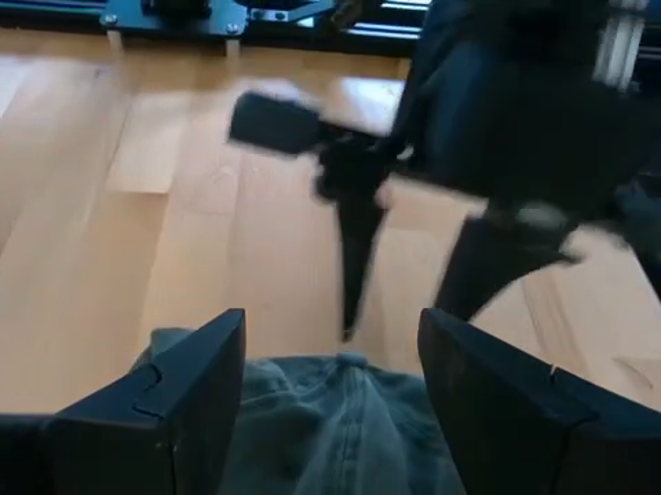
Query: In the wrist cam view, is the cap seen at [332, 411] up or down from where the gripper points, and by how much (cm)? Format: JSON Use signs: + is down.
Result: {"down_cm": 8.8}
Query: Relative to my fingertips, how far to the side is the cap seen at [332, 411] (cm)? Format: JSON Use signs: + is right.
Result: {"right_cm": 1.5}
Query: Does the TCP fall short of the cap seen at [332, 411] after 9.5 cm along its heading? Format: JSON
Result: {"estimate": false}
